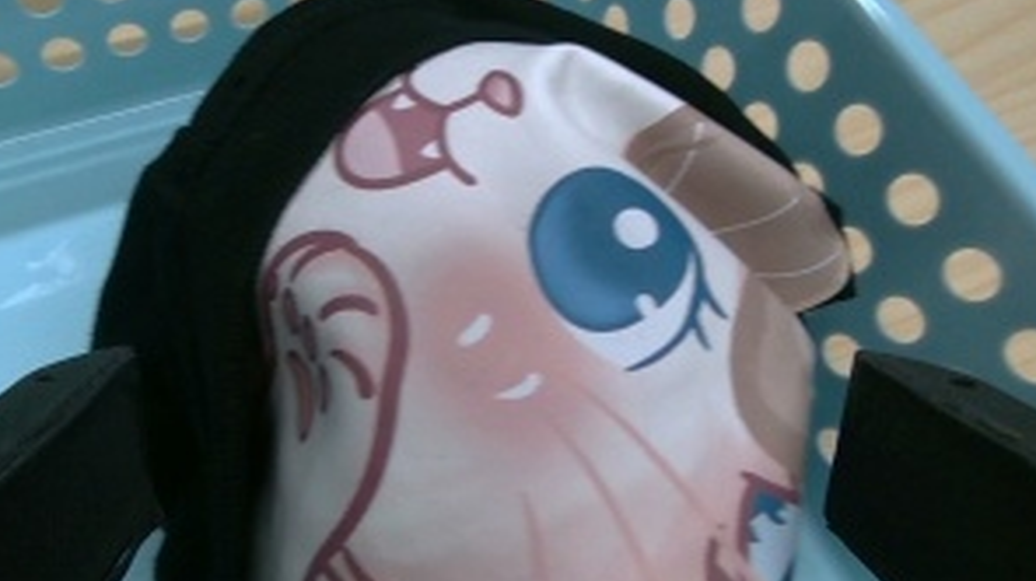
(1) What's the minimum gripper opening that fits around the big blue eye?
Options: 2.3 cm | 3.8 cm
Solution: 2.3 cm
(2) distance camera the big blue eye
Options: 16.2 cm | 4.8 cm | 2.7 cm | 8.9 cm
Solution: 8.9 cm
